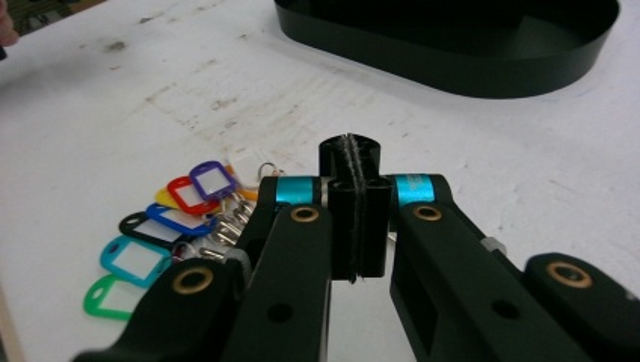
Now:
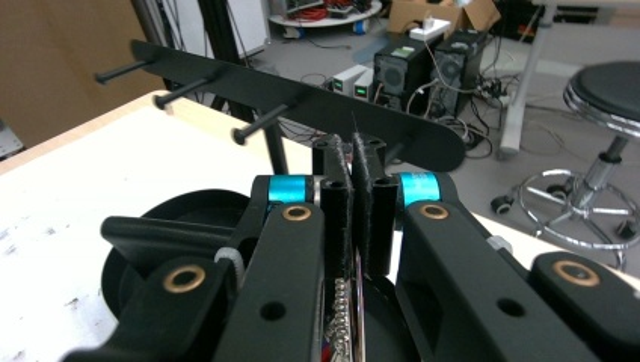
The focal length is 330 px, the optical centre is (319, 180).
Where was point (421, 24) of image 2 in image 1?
out of view
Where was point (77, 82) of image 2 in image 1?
out of view
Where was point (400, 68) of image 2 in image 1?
out of view
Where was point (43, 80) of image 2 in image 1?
out of view
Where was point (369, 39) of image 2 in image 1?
out of view
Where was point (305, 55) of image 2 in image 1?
out of view
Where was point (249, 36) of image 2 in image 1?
out of view
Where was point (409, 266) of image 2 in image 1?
on the gripper
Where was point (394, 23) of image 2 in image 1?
out of view
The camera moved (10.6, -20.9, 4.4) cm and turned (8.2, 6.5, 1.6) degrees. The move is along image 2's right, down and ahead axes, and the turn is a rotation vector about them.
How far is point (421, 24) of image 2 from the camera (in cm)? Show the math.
Match in image 1: out of view, so can't triangulate
Depth ≈ 152.8 cm
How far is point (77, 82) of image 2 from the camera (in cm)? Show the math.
Match in image 1: out of view, so can't triangulate
Depth ≈ 155.3 cm
